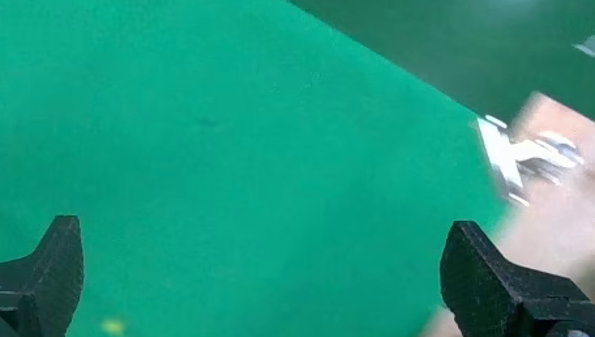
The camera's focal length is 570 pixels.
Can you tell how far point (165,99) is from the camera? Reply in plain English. In this image, the depth of point (165,99) is roughly 0.544 meters.
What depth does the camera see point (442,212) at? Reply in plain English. The scene depth at point (442,212) is 0.495 meters.
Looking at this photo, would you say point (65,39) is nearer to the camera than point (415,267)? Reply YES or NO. NO
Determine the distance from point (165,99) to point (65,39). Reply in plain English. The straight-line distance between point (165,99) and point (65,39) is 0.134 meters.
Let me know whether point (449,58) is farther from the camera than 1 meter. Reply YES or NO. NO
